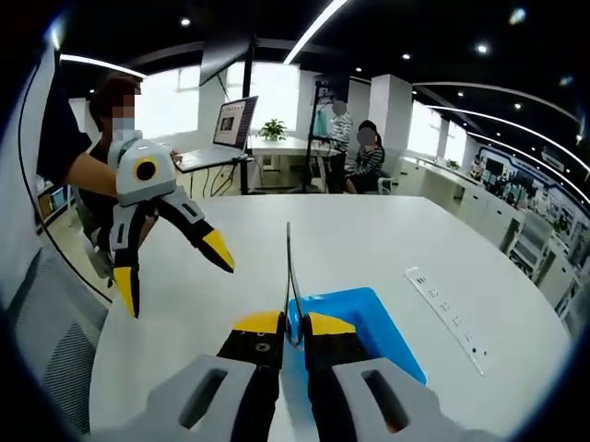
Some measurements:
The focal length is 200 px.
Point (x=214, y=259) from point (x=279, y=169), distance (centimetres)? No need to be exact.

Straight line: 283 centimetres.

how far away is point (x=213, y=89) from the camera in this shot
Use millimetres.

It's 3173 millimetres away.

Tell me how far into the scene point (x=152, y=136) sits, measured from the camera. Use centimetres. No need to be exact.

320 centimetres or so.

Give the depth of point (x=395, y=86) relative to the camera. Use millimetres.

It's about 2787 millimetres away.

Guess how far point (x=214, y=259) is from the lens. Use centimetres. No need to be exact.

Roughly 19 centimetres.

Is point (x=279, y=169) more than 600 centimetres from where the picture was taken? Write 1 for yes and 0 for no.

0

